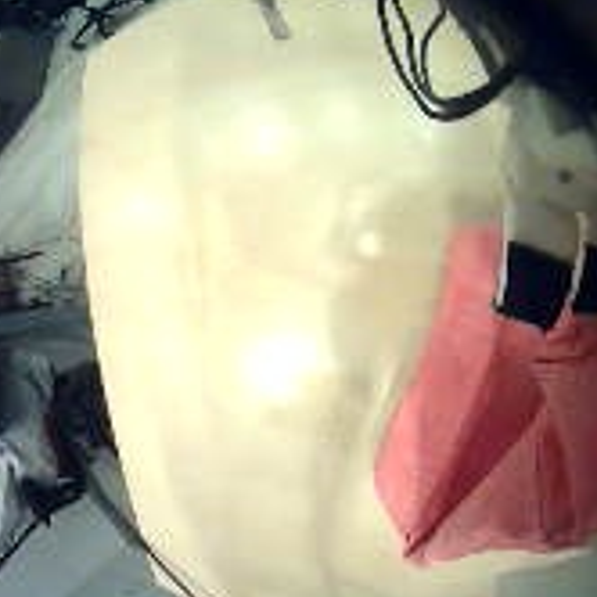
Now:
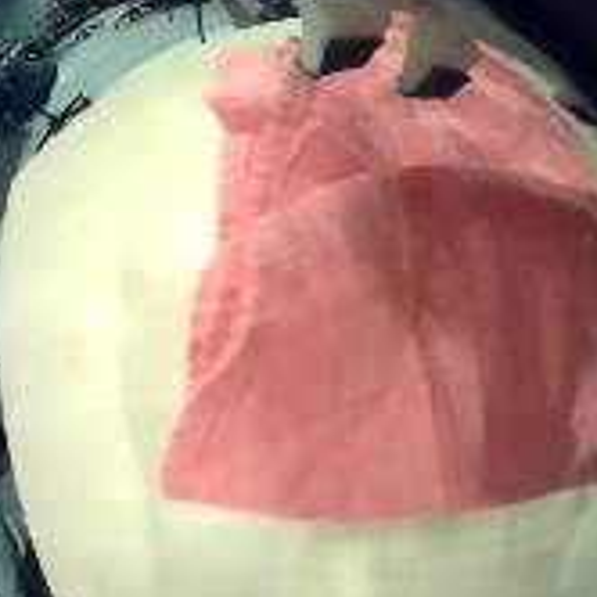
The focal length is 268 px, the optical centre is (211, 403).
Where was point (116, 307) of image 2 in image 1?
[318, 235]
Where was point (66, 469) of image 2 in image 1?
[198, 410]
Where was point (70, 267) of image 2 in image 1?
[227, 160]
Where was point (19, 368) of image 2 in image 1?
[127, 281]
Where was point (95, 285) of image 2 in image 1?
[278, 195]
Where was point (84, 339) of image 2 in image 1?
[255, 264]
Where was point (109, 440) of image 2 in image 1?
[277, 392]
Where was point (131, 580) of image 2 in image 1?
[256, 524]
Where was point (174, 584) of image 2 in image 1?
[309, 534]
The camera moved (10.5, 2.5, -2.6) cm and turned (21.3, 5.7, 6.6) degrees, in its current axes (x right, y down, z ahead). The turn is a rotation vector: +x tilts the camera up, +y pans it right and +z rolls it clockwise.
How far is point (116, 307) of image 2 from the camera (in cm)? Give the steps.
Same point in image 1: (318, 235)
Lens distortion: too large to triangulate
Depth ≈ 18.4 cm
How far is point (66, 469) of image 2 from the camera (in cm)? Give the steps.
Same point in image 1: (198, 410)
Lens distortion: too large to triangulate
Depth ≈ 22.2 cm
